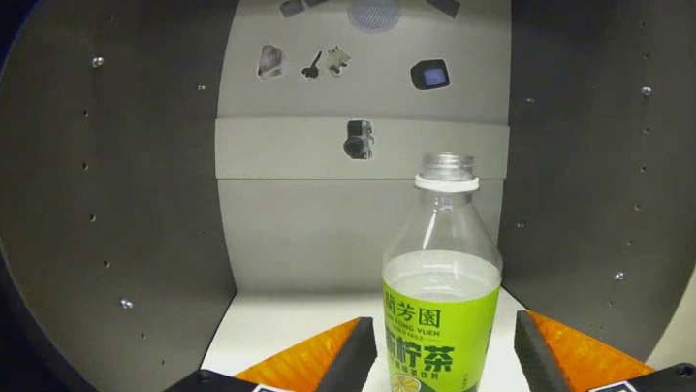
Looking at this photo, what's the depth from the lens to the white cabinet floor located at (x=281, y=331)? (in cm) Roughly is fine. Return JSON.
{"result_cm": 31}

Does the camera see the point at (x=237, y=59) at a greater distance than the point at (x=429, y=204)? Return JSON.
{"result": true}

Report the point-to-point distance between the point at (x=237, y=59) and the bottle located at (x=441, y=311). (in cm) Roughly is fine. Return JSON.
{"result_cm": 36}

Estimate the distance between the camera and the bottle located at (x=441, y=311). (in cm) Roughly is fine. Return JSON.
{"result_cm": 14}

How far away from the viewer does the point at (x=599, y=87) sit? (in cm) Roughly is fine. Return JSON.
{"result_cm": 18}

